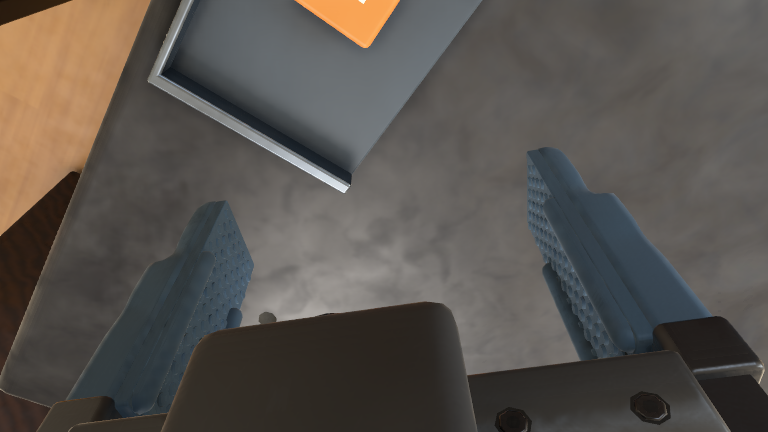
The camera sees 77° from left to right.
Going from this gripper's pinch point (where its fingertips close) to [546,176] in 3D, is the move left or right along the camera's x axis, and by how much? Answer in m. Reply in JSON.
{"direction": "right", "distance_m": 0.046}

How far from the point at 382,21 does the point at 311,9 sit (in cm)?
3.4

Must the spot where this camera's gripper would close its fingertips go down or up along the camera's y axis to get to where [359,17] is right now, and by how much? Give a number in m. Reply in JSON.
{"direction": "up", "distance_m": 0.092}

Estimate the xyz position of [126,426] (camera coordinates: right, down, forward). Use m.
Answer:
(-0.040, 0.033, 0.075)

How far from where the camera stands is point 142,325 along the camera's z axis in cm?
10.9

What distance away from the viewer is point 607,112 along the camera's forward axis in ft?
0.93

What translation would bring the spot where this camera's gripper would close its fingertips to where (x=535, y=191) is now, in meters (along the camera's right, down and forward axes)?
(0.045, -0.006, -0.018)

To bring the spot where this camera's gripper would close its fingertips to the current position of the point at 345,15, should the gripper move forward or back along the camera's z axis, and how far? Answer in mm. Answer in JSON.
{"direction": "forward", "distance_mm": 69}

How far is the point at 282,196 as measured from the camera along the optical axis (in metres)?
0.31

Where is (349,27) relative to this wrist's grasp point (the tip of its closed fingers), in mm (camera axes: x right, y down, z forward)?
(-15, -89, 72)

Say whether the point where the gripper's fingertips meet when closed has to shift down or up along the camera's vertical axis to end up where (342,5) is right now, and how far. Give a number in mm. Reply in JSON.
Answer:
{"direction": "up", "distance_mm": 97}

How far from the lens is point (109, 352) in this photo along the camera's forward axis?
0.340 ft

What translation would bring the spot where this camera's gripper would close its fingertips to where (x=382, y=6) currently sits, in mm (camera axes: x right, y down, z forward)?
(0, -97, 67)

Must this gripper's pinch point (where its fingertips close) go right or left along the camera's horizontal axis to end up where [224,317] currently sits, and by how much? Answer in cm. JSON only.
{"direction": "left", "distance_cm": 4.5}

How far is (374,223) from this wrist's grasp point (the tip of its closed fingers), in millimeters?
165

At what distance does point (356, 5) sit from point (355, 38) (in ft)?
0.05

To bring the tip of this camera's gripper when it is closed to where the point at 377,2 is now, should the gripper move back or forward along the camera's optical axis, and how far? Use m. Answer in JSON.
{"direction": "forward", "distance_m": 0.066}

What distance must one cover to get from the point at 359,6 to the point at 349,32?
0.042 feet

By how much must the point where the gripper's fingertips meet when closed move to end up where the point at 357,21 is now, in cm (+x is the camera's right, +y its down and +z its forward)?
(-1.1, -9.1, 7.1)

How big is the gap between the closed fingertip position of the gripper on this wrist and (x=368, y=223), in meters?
0.17
